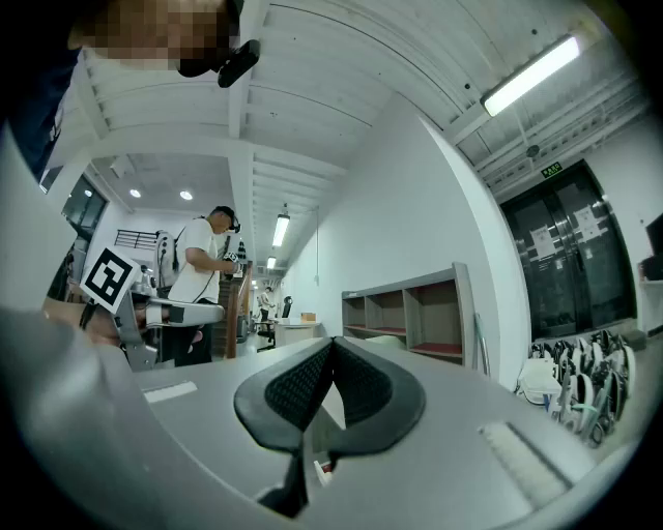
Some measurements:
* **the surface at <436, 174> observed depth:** 672 mm
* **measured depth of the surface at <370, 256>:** 1166 mm
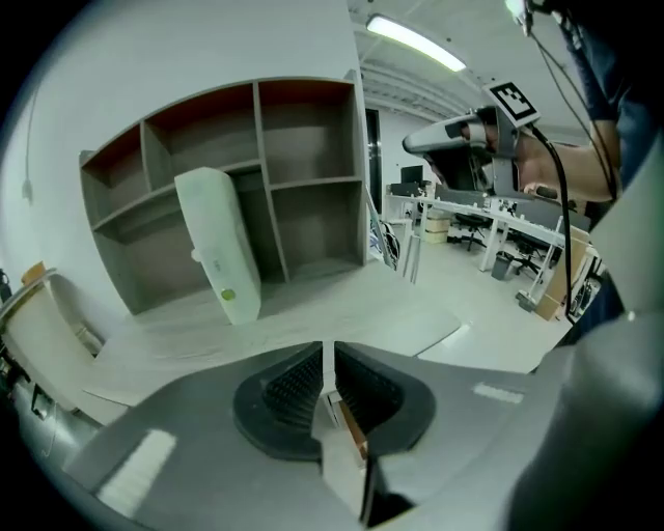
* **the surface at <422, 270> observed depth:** 1889 mm
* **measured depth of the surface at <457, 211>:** 1923 mm
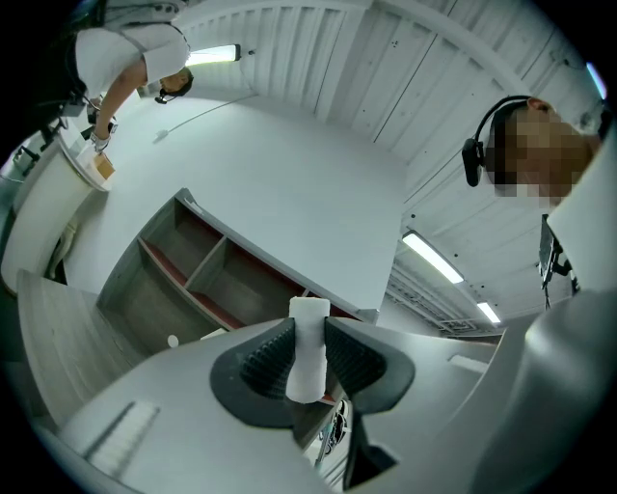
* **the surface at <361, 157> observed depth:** 1043 mm
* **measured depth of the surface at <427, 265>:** 2086 mm
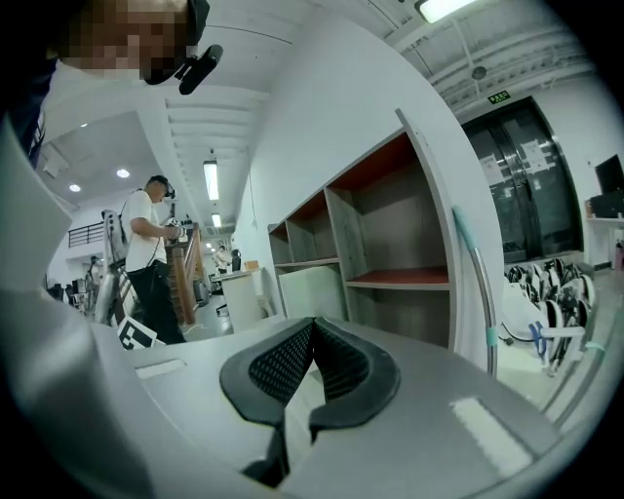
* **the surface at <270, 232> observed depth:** 876 mm
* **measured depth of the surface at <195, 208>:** 3027 mm
